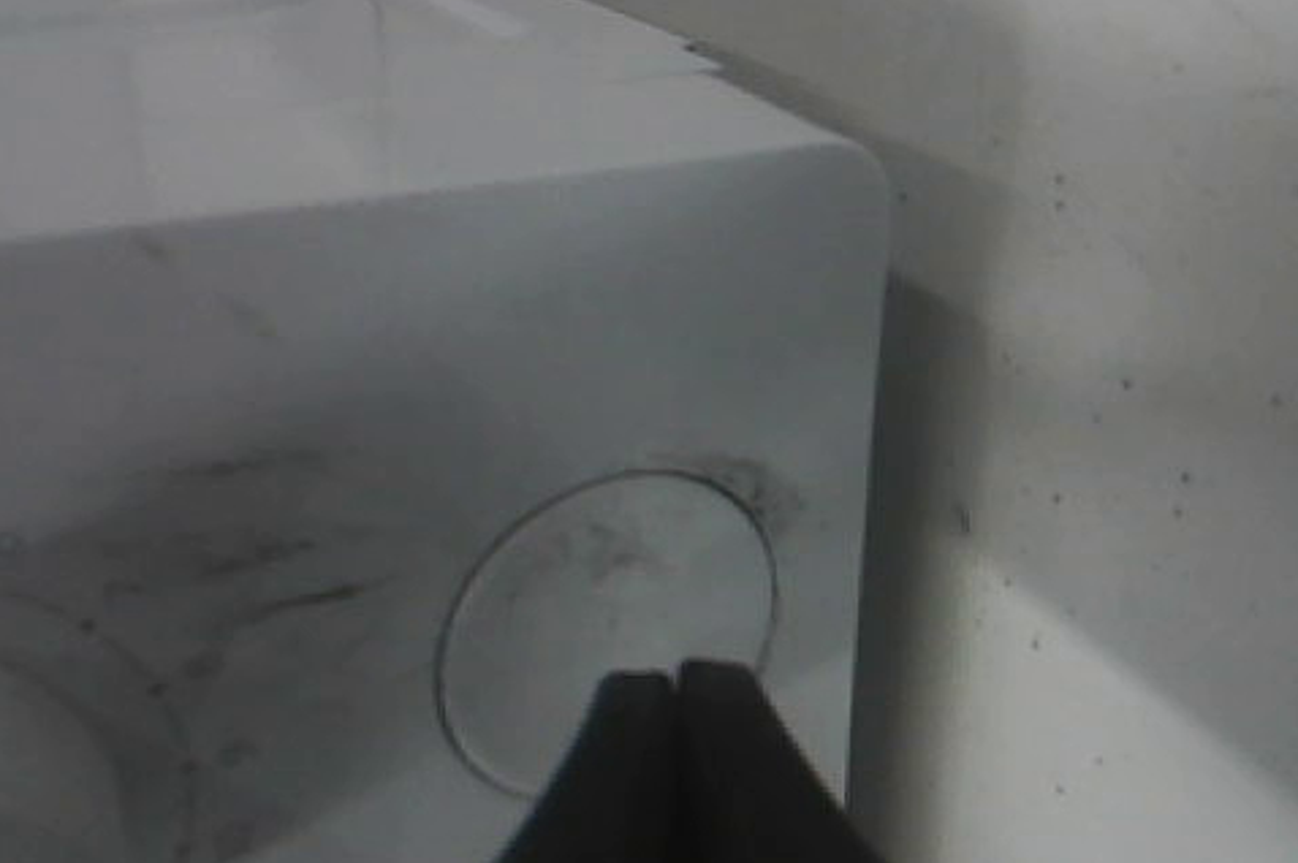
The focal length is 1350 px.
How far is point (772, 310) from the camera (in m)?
0.128
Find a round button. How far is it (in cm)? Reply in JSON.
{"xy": [590, 590], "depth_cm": 13.0}
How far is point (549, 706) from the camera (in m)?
0.133
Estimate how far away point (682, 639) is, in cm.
13.7
